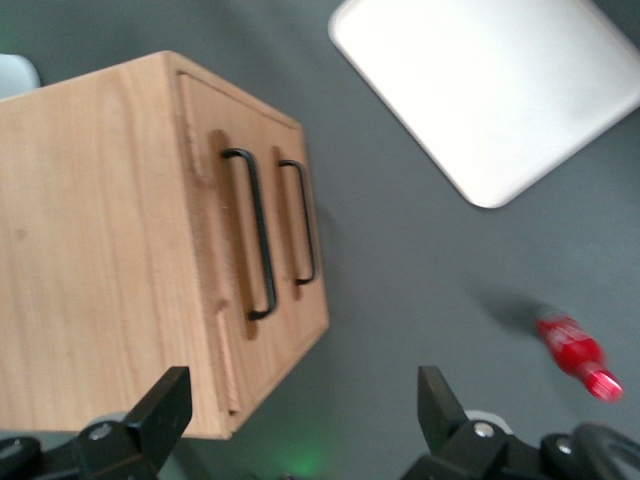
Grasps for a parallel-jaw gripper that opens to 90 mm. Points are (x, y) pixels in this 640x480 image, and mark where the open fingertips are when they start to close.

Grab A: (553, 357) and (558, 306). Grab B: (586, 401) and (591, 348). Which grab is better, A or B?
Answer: B

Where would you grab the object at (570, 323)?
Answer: [[560, 378], [632, 387]]

